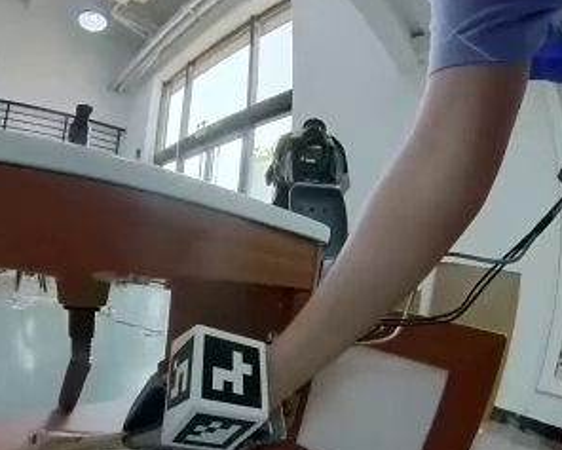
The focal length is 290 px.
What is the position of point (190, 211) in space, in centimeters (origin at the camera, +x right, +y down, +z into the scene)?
(-8.3, -1.5, 27.0)

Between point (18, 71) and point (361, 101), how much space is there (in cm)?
579.7

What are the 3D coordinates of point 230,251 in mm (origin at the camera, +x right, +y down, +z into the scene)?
(-53, 27, 310)

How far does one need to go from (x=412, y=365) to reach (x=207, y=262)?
0.874 ft

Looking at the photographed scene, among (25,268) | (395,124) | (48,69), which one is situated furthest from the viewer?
(48,69)

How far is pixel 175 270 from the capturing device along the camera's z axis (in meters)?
0.252

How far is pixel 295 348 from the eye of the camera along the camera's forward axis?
263 mm

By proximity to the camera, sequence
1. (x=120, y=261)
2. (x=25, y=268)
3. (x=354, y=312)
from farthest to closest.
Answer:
(x=354, y=312)
(x=120, y=261)
(x=25, y=268)

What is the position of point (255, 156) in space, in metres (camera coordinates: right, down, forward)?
(-0.317, -0.918, 4.031)

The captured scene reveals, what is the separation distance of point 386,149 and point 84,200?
8.716ft

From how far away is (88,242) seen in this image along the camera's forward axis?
18.8 cm

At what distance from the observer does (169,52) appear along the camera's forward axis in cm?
500.2

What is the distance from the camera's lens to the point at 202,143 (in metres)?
4.595

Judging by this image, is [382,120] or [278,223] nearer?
[278,223]

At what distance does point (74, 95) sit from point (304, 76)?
179.61 inches

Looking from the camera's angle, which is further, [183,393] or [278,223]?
[278,223]

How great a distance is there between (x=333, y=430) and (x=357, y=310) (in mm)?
215

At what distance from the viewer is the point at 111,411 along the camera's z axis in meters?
0.354

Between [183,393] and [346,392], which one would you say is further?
[346,392]

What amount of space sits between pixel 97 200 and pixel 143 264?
6.7cm

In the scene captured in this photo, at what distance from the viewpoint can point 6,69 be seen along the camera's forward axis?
12.435 ft

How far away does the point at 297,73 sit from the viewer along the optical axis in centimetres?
326.8

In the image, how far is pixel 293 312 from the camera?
0.407m
